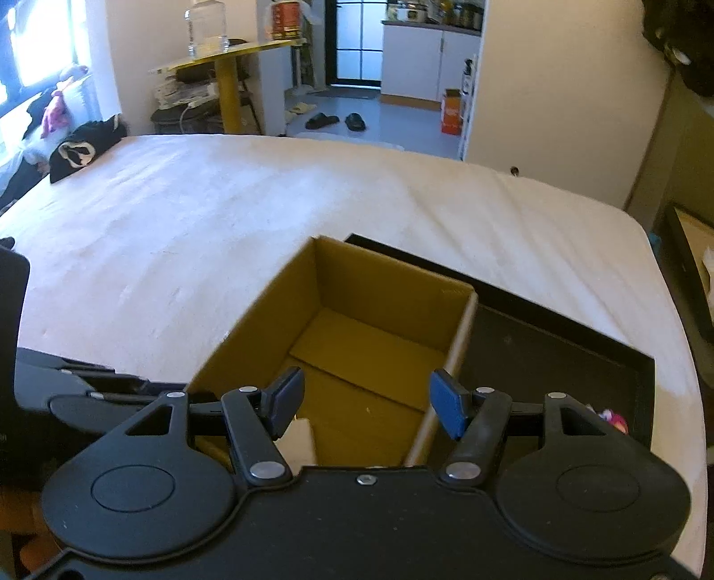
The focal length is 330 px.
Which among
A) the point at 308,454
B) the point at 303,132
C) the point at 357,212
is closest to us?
the point at 308,454

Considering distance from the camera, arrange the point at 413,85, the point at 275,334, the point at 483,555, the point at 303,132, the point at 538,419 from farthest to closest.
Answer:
1. the point at 413,85
2. the point at 303,132
3. the point at 275,334
4. the point at 538,419
5. the point at 483,555

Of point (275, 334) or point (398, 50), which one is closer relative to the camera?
point (275, 334)

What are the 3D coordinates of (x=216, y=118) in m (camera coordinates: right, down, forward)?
(-0.662, -0.774, 1.215)

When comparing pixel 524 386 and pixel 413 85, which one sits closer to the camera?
pixel 524 386

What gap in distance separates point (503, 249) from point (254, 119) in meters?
1.58

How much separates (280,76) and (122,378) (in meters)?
1.92

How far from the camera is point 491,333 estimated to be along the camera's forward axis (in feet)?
1.07

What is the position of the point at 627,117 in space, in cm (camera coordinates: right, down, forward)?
(114.2, -77.5, 97.0)

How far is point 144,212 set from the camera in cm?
50.3

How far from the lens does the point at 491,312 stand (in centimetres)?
34.4

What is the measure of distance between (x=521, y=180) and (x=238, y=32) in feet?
5.11

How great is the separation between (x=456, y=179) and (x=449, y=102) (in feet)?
5.12

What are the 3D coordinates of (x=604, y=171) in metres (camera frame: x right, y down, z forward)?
(1.111, -0.571, 1.195)

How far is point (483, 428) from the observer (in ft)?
0.23

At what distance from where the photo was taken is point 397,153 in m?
0.65

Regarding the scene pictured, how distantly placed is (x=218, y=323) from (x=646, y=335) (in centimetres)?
53.4

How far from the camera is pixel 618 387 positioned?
276 mm

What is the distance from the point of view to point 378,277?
0.917 feet

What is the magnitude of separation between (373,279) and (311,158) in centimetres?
44.7

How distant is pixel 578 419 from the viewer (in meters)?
0.07

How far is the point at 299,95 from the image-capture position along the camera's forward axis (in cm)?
251.3

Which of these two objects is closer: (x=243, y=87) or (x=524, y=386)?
(x=524, y=386)
